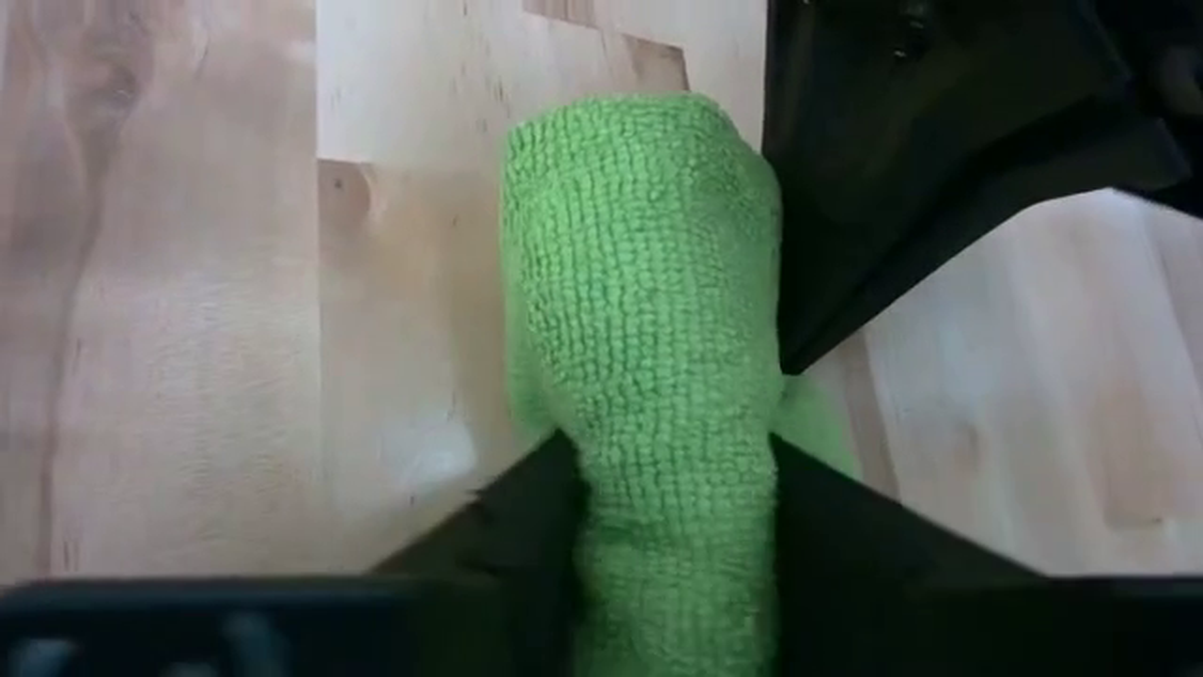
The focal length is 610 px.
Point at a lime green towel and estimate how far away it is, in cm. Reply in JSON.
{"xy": [641, 237], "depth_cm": 8.9}
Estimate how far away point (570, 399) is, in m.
0.088
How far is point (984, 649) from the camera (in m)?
0.046
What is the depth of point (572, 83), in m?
0.140
